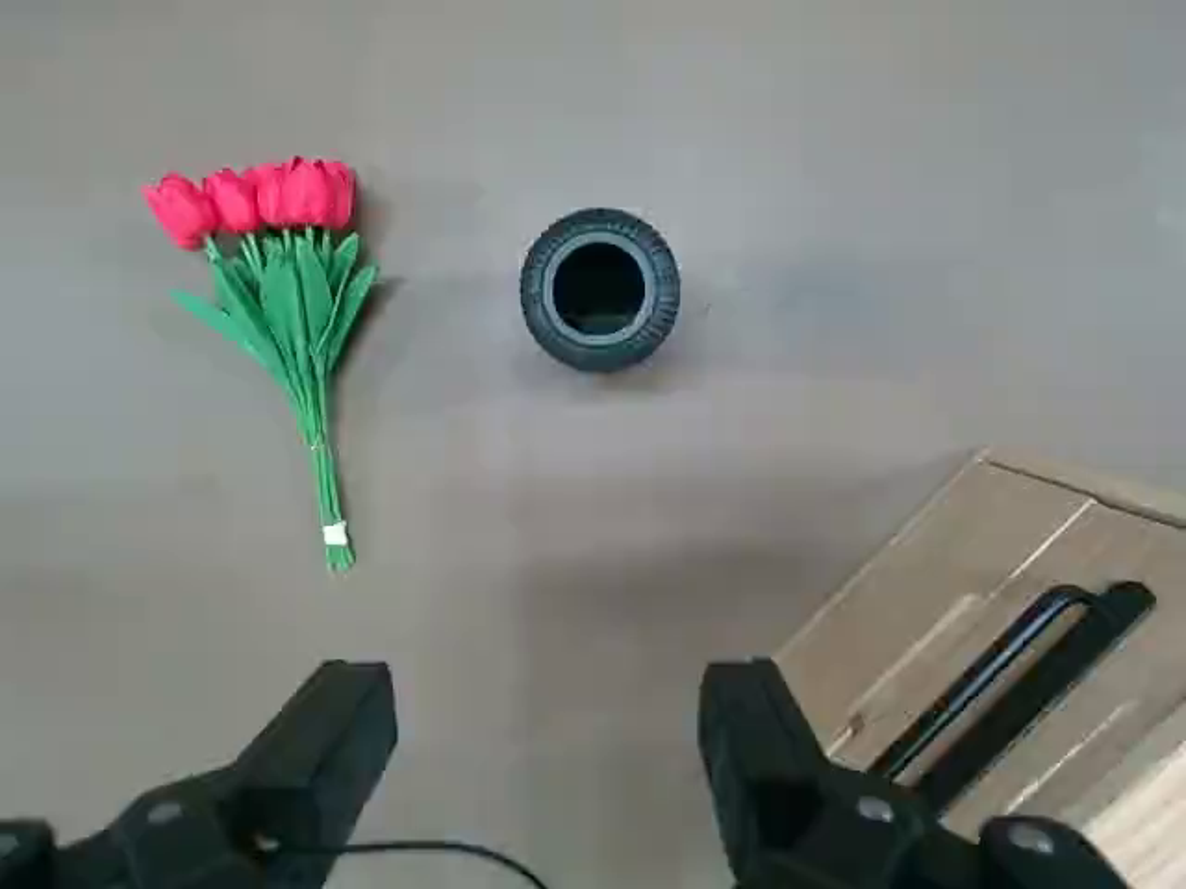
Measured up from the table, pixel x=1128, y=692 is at 0.288 m.
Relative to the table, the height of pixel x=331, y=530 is 0.016 m.
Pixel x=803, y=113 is 0.000 m above the table.
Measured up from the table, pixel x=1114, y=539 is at 0.204 m.
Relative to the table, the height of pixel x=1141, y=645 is 0.273 m.
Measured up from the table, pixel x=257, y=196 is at 0.075 m.
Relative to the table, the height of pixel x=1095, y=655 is 0.261 m.
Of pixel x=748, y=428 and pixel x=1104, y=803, pixel x=1104, y=803 is higher.
